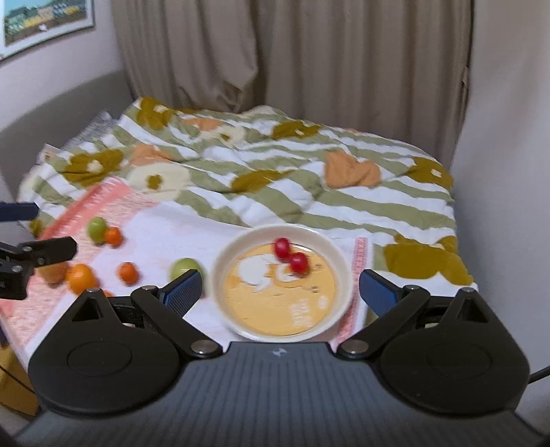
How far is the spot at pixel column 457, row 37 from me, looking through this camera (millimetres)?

Close to 776 millimetres.

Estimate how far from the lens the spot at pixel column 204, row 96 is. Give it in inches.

54.6 inches.

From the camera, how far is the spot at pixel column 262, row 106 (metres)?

I'd say 1.394 metres.

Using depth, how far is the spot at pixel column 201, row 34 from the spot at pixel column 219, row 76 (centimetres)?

I'd say 28.7 centimetres.

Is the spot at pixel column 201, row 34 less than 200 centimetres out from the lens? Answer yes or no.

yes

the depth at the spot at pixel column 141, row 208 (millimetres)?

Depth: 517 millimetres.

